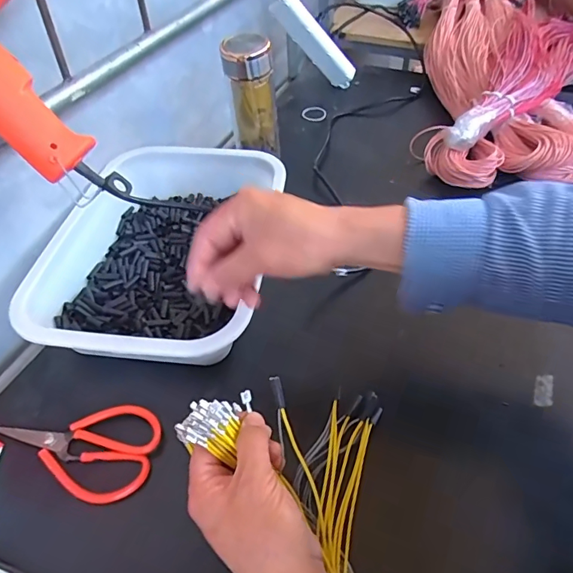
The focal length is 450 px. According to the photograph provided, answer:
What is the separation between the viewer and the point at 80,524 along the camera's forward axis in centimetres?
39.3

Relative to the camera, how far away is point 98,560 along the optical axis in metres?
0.38

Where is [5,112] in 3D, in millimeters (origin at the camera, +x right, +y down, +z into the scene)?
(-230, -143, 374)

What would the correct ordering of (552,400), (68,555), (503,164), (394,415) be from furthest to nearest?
(503,164)
(394,415)
(552,400)
(68,555)

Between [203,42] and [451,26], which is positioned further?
[451,26]

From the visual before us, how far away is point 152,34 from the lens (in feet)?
1.74

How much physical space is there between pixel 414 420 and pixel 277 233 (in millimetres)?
280

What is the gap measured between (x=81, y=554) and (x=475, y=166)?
63.1 centimetres

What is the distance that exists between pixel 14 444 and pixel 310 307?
31.8cm

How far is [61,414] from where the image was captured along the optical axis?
0.46 m

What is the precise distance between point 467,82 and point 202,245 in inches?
24.60

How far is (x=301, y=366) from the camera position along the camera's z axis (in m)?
0.51

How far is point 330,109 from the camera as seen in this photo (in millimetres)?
823

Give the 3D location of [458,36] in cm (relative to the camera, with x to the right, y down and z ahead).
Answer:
(32.7, -47.5, 82.9)

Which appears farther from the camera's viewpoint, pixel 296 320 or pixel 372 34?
pixel 372 34

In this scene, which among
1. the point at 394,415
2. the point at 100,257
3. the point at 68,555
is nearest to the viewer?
the point at 68,555

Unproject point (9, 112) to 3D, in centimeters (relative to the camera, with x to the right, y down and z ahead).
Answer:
(-22.7, -14.3, 37.5)

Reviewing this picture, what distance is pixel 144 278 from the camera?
1.815 ft

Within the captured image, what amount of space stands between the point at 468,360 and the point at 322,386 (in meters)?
0.16

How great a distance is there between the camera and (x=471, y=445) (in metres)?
0.47

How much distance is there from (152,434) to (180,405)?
0.139ft

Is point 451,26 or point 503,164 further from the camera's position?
point 451,26

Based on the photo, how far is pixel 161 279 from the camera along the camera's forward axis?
552mm
